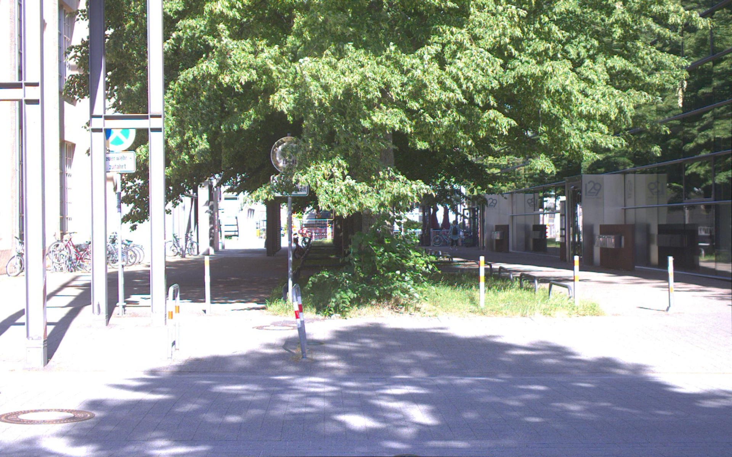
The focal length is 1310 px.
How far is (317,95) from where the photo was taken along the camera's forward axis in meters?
17.9

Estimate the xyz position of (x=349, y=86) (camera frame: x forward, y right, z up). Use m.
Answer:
(17.57, -0.19, 1.83)

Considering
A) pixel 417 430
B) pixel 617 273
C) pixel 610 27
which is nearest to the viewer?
pixel 417 430

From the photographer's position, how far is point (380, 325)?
1925cm

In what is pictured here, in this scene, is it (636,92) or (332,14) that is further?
(636,92)

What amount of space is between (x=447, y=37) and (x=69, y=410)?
973 cm

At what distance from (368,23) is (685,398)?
794 centimetres

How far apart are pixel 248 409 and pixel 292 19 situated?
11897 mm

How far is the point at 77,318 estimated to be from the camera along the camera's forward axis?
20041 mm

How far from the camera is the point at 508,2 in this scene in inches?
762

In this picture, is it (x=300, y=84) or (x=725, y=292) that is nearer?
(x=300, y=84)

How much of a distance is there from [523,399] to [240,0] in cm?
872

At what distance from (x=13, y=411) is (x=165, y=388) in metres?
2.07

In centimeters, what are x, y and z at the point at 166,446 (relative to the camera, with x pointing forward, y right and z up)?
(947, -143, -161)

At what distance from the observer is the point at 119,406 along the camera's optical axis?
11.3m

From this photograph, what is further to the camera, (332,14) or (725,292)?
(725,292)

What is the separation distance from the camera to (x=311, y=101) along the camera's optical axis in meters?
18.0

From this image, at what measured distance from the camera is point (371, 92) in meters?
17.5

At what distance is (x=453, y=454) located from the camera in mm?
9200

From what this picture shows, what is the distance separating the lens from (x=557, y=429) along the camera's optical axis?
10194 millimetres

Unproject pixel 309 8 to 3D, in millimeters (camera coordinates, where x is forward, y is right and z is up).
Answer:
(19295, -795, 3165)

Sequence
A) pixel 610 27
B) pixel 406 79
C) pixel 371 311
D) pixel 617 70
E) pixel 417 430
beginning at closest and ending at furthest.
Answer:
pixel 417 430 → pixel 406 79 → pixel 371 311 → pixel 617 70 → pixel 610 27

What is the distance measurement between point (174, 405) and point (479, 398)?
2.83m
